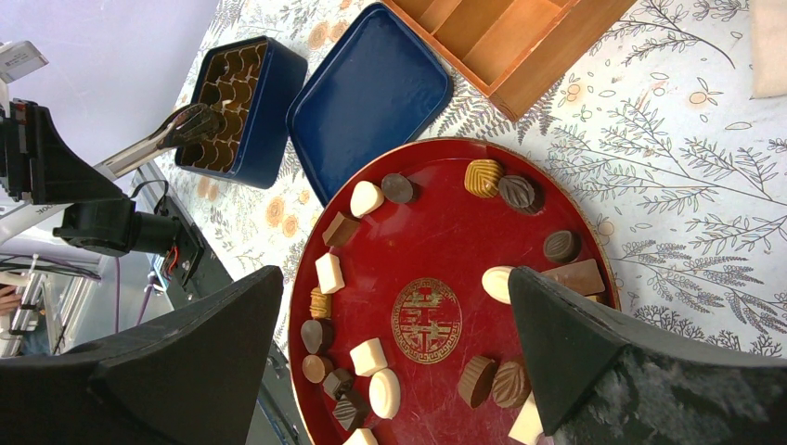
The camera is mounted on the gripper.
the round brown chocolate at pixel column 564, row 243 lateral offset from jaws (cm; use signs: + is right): +11.1
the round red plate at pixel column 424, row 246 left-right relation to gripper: right
